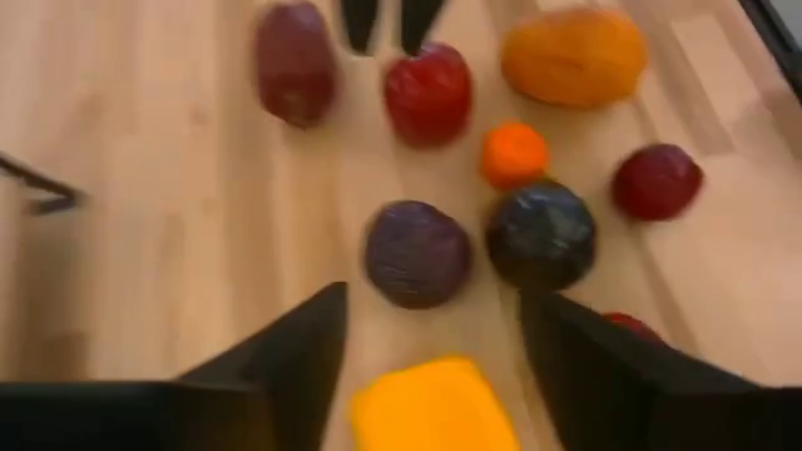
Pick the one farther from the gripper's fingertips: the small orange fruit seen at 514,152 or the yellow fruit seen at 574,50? The yellow fruit
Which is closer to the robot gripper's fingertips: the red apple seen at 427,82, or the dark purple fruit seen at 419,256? The dark purple fruit
